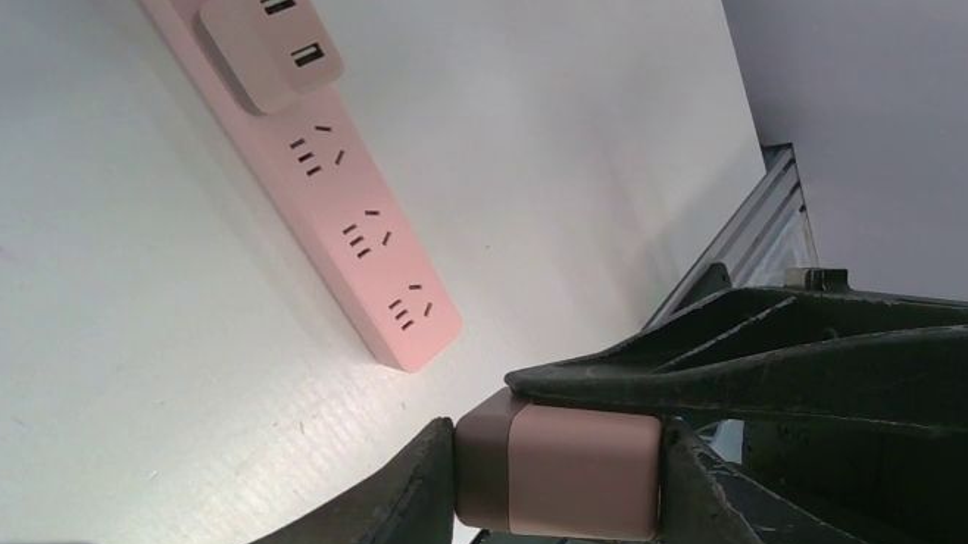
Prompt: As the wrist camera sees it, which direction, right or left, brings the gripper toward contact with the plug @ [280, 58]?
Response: Left.

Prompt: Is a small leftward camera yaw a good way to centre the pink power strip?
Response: Yes.

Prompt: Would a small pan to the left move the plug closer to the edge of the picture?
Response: No.

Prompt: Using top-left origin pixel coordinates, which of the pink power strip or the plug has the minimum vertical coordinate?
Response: The plug.

